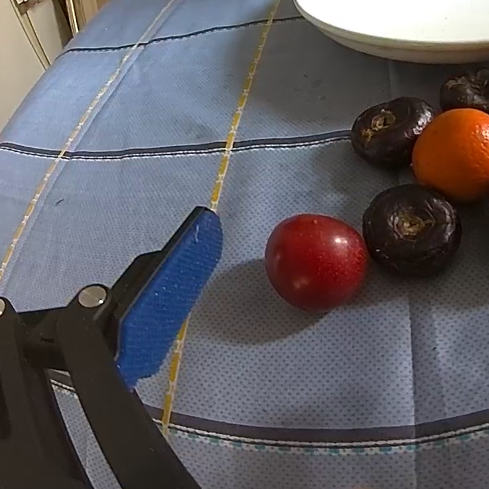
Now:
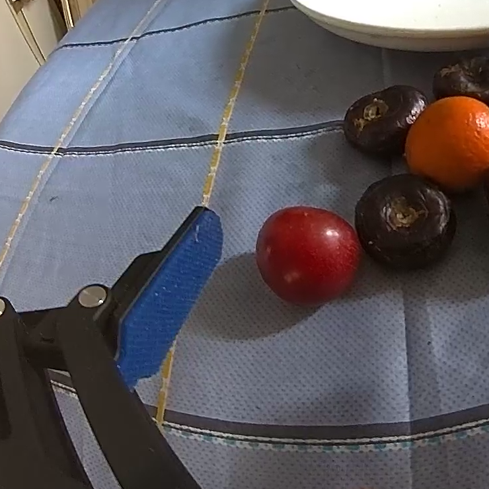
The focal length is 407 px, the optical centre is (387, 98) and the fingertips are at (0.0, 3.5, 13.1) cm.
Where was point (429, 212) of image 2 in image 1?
[435, 221]
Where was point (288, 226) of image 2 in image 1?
[298, 233]
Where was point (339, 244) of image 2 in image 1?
[347, 251]
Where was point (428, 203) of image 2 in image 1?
[435, 213]
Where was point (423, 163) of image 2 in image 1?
[430, 173]
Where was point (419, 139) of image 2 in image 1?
[426, 150]
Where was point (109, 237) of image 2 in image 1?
[115, 240]
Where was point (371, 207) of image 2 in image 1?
[378, 216]
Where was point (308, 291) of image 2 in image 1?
[316, 297]
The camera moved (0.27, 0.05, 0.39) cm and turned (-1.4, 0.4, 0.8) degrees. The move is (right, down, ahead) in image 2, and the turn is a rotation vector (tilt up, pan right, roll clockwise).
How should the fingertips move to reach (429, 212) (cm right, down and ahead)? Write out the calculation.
Same point in image 1: (435, 221)
Lens distortion: small
Corrected for the turn = (435, 221) rotated by (1.4, -0.4, -0.8) degrees = (433, 209)
Parallax in x = 433 − 429 = 4 px, too small to triangulate
Depth ≈ 16.0 cm
Right of the camera = (x − centre x) × depth / focal length = (429 − 387) × 16.0 / 407 = 1.7 cm
Down from the camera = (y − centre y) × depth / focal length = (212 − 98) × 16.0 / 407 = 4.5 cm
Offset = (right, down, depth) − fingertips = (1.7, 4.5, 16.0) − (0.0, 3.5, 13.1) = (1.7, 1.0, 2.9) cm
Between the fingers? no
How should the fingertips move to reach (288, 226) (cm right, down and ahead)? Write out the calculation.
Same point in image 1: (298, 233)
Lens distortion: small
Corrected for the turn = (298, 233) rotated by (1.4, -0.4, -0.8) degrees = (298, 223)
Parallax in x = 298 − 288 = 10 px
Pixels from centre = 298 − 387 = -89 px
Depth = (focal length × move right − pixels from centre × move ahead) / parallax = (407 × 0.27 − (-89) × 0.39) / 10 = (109.89 − (-34.71)) / 10 = 144.6 / 10 = 14.5 cm
Right of the camera ≈ -3.7 cm
Down from the camera ≈ 4.8 cm
Offset = (right, down, depth) − fingertips = (-3.7, 4.8, 14.5) − (0.0, 3.5, 13.1) = (-3.7, 1.3, 1.4) cm
Between the fingers? maybe
